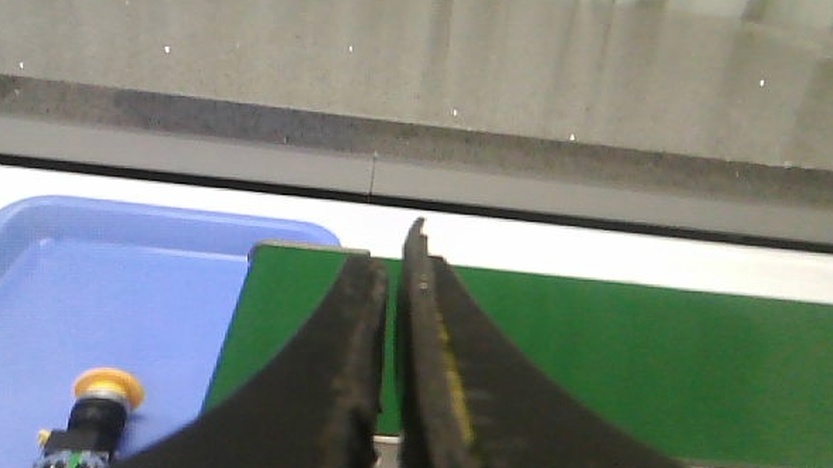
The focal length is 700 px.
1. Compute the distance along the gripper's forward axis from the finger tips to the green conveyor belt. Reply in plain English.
Approx. 231 millimetres.
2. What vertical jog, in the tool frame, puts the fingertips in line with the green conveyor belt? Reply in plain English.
Offset is 199 millimetres down.
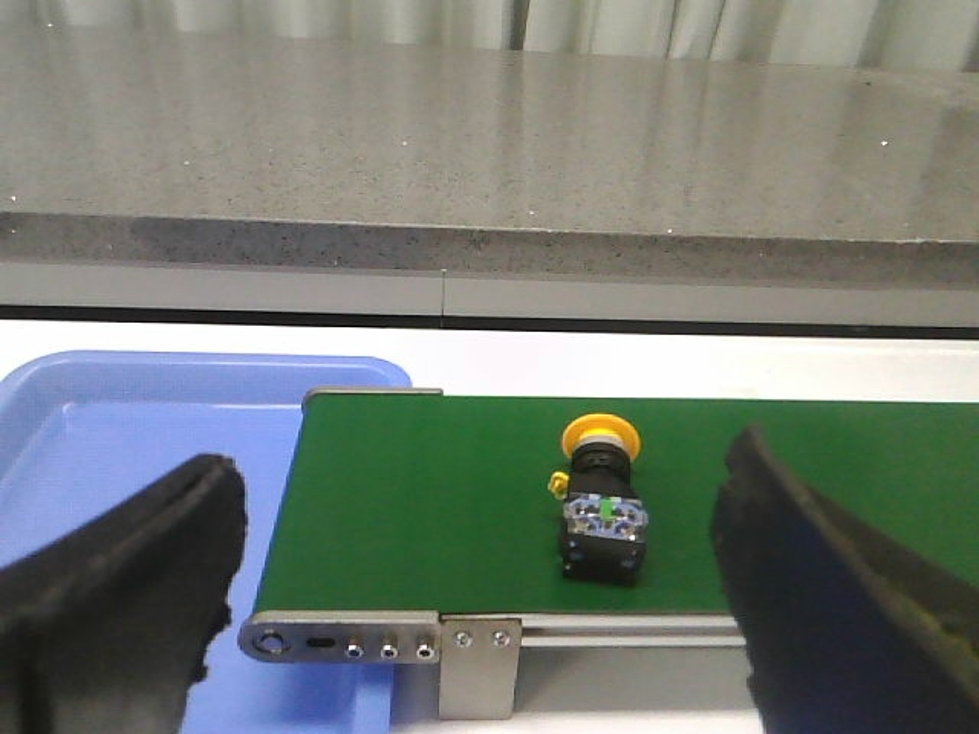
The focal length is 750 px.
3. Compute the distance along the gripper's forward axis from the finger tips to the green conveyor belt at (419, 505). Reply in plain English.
Approx. 215 millimetres.
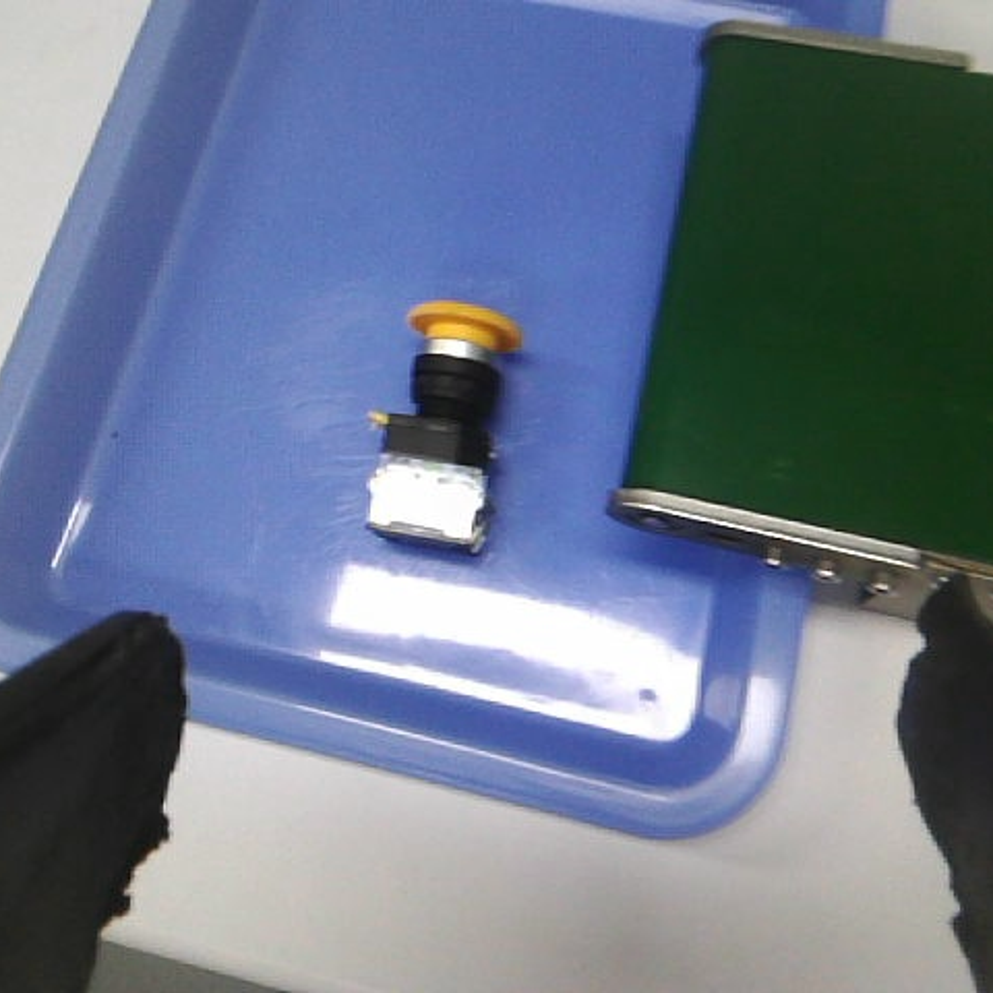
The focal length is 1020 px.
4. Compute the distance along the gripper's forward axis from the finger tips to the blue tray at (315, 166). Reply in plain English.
Approx. 302 millimetres.
